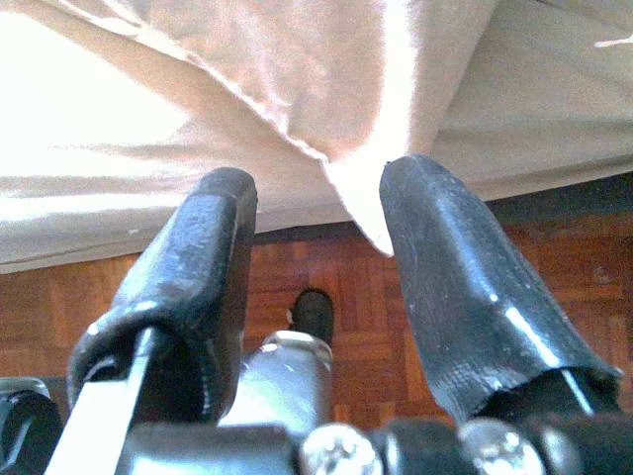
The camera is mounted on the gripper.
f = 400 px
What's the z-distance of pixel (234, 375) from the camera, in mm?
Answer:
71 millimetres
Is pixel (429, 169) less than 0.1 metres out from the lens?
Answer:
yes
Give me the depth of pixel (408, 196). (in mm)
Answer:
79 millimetres
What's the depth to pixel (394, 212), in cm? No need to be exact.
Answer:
9 centimetres
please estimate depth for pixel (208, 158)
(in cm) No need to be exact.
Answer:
25 centimetres
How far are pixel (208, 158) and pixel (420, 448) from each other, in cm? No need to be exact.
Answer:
23 centimetres
